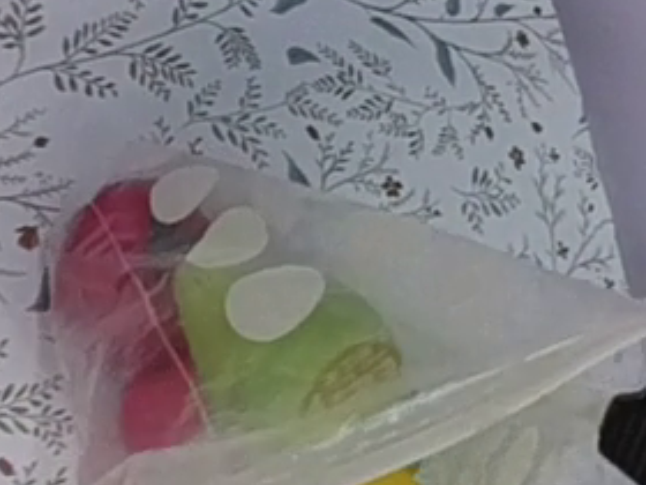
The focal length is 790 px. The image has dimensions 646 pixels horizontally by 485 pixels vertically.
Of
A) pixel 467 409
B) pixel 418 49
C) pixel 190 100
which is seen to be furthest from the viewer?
pixel 418 49

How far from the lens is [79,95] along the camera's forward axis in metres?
0.379

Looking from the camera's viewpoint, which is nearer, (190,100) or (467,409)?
(467,409)

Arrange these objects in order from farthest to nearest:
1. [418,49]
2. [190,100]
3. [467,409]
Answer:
[418,49], [190,100], [467,409]

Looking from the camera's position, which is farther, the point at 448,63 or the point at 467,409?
the point at 448,63

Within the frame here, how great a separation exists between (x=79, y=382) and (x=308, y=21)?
26.3cm

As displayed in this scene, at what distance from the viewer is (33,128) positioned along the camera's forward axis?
0.362 metres

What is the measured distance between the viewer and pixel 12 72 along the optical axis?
36.0 cm

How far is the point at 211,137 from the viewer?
419mm

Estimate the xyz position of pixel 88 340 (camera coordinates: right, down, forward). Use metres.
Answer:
(-0.095, 0.040, 0.309)

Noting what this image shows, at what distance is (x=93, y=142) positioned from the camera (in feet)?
1.244

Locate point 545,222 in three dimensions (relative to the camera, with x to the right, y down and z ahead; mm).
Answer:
(165, -14, 568)

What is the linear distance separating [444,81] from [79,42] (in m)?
0.258

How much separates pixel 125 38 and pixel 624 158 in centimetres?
45.7

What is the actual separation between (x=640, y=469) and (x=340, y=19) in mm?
367

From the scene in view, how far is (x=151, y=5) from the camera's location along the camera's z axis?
0.410m

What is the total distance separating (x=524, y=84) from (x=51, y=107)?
0.367 meters

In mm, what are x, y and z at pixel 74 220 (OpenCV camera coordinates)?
(-118, -9, 363)

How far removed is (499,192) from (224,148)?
21.6 cm

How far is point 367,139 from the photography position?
1.580ft

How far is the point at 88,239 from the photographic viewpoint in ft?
1.117

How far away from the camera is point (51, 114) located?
0.369 metres
